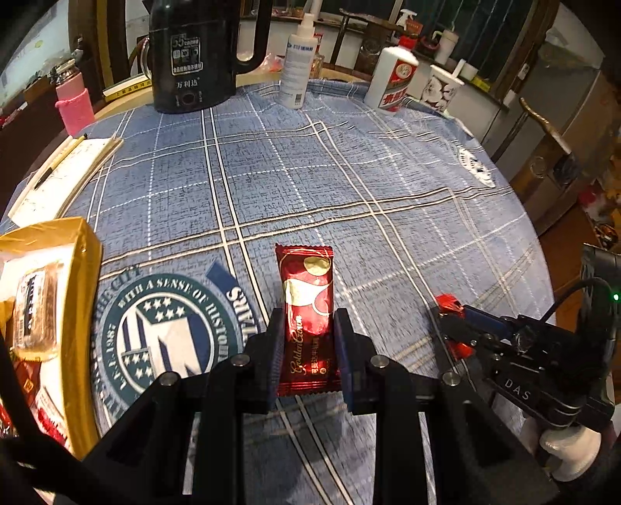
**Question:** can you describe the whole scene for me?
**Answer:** a black gripper is closed around or reaching for a red wrapped snack on a table covered with a blue plaid cloth. there's a gold-edged box of packaged snacks on the left, a notepad with a pen, and a black mug, bottles and a pink bottle toward the back. another dark robotic gripper is on the right, with a cluttered counter behind the table.

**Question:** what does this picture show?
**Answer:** a robot gripper at a red snack packet on a round-edged table with a blue plaid cloth, with a box of snacks and several bottles around it.

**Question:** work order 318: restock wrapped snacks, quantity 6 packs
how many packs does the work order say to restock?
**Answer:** the work order says to restock 6 packs.

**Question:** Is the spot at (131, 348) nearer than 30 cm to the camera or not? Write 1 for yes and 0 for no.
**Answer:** 1

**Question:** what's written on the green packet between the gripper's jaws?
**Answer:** the packet is red, and it seems to say golden.

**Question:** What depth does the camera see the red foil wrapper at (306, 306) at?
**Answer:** Around 12.0 cm.

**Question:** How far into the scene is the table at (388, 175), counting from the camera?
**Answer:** Around 29.6 cm.

